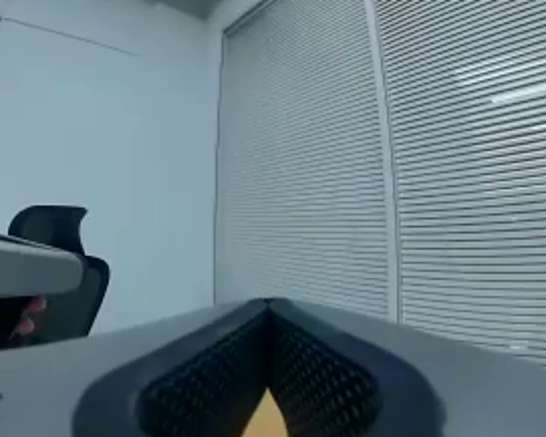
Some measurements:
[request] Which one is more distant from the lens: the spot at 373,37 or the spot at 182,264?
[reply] That's the spot at 182,264.
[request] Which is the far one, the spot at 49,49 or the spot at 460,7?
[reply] My answer is the spot at 49,49.
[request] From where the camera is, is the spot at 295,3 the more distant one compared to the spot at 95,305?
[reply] Yep
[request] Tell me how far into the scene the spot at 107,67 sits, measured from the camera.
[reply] The spot at 107,67 sits about 154 centimetres away.
